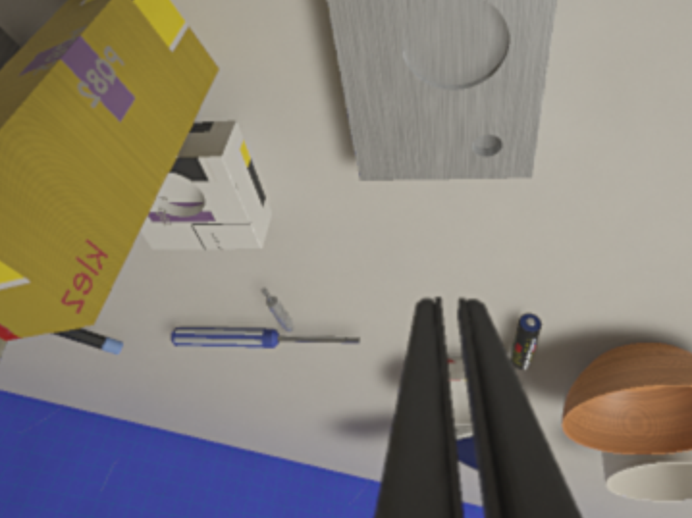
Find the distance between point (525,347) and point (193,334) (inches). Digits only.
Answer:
8.9
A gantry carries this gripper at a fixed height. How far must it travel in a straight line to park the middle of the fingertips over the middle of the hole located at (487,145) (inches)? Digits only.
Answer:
3.0
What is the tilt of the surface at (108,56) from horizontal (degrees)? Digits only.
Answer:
90
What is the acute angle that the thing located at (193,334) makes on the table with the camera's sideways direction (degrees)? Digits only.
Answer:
8
